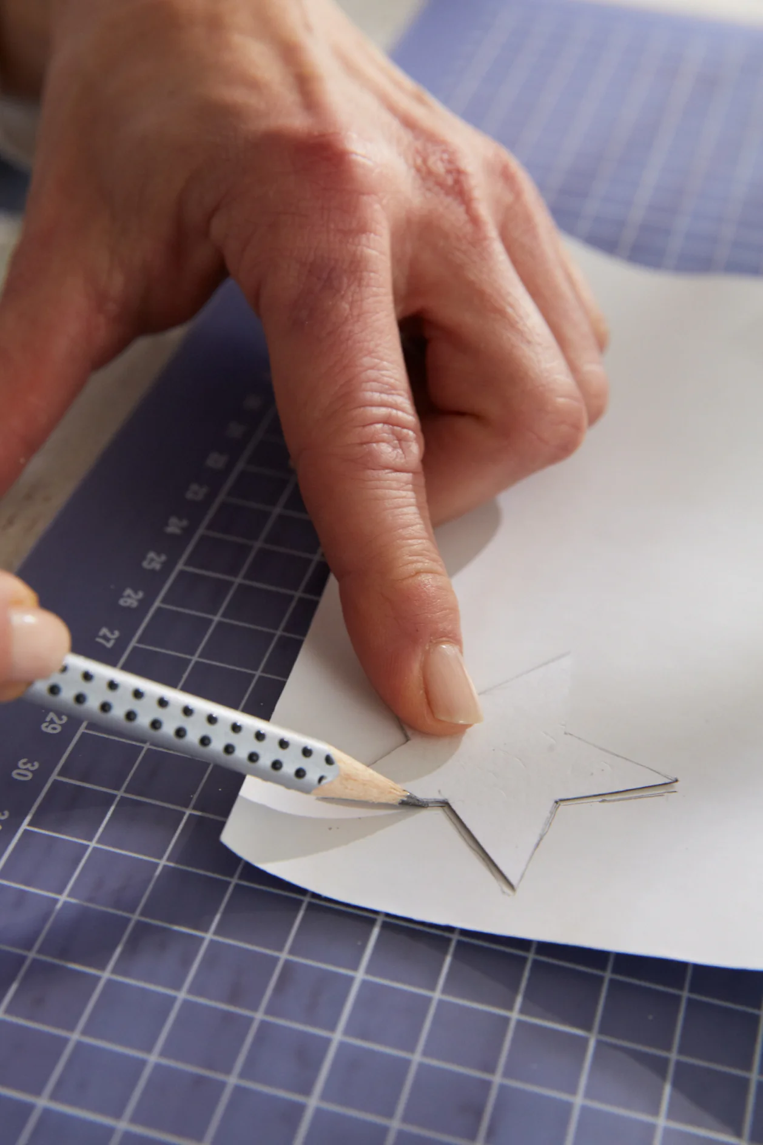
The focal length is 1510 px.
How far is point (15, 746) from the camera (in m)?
0.25
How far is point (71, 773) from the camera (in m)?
0.24
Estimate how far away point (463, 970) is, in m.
0.22
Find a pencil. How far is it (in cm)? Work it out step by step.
Location: (213, 733)
Edge pixels: (38, 681), (426, 805)
Span in pixels = sqrt((426 - 38)^2 + (805 - 681)^2) = 407 px
True span: about 5.8 cm
Distance = focal length * true span / span in pixels = 1510 * 5.8 / 407 = 21.5 cm
